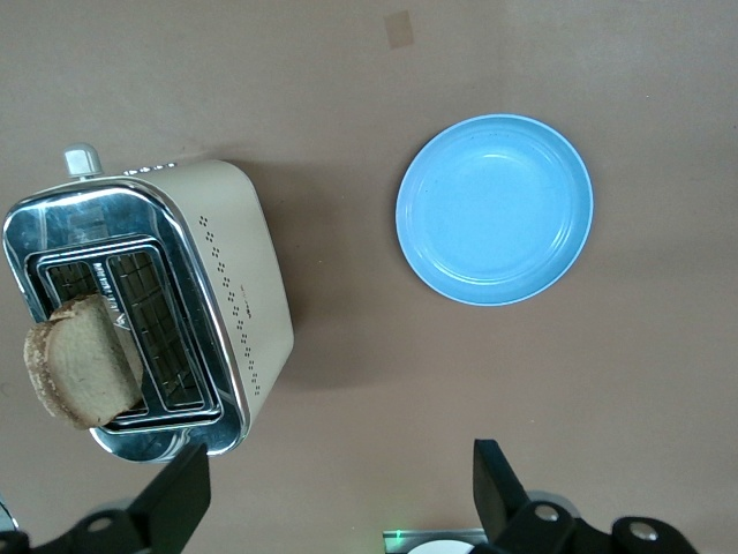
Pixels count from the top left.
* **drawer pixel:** Drawer not visible.
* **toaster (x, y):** <236, 290>
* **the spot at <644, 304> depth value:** 0.502 meters.
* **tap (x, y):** Not in frame.
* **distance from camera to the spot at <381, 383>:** 0.564 meters.
